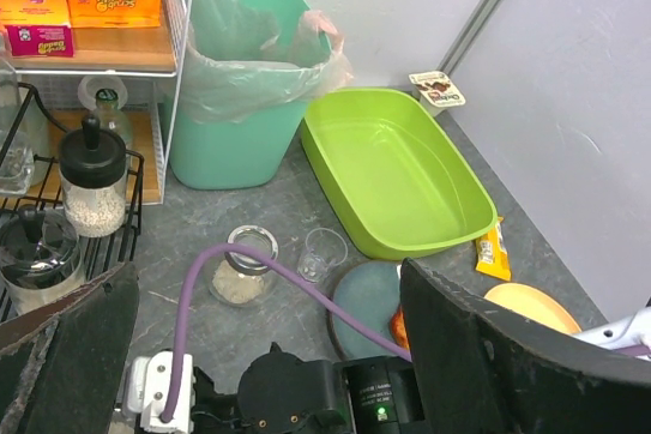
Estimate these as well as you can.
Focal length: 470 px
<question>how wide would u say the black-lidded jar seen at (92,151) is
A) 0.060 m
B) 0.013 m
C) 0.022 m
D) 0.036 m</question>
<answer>A) 0.060 m</answer>
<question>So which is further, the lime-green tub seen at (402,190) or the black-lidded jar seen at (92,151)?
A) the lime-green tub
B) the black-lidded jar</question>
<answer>A) the lime-green tub</answer>
